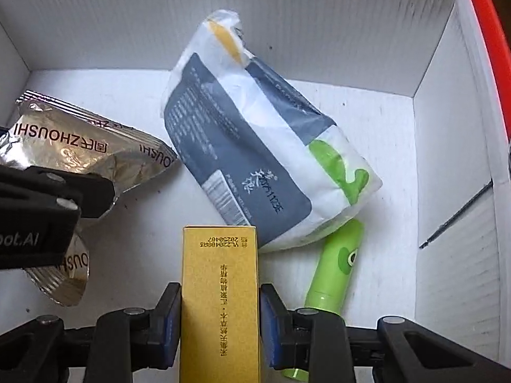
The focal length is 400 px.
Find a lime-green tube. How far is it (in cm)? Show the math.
Position in the image: (331, 269)
Edge pixels: (319, 259), (352, 269)
Size in the image = sqrt((352 - 319)^2 + (269 - 259)^2) = 34 px
True size: about 1.6 cm
Distance from the camera = focal length * true size / size in the image = 400 * 1.6 / 34 = 18.8 cm
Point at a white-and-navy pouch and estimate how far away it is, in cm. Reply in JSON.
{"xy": [254, 142], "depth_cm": 16.8}
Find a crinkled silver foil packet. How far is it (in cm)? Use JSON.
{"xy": [77, 153], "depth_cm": 16.7}
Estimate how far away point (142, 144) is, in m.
0.197
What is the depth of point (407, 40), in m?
0.185
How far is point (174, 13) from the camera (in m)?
0.205
